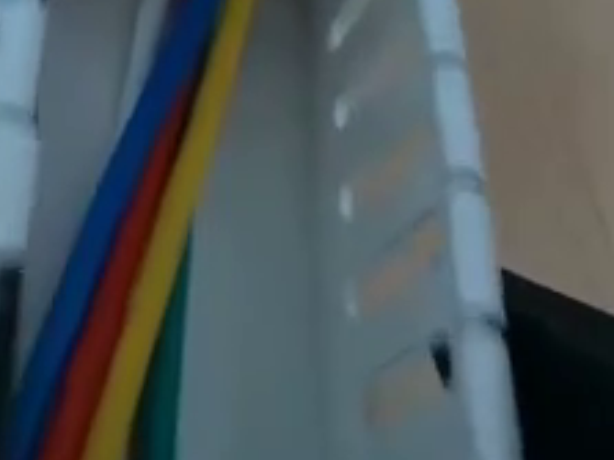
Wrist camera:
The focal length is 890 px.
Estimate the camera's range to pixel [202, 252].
4.8 in.
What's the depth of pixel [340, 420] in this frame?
4.6 in.
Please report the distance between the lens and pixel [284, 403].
4.6 in.
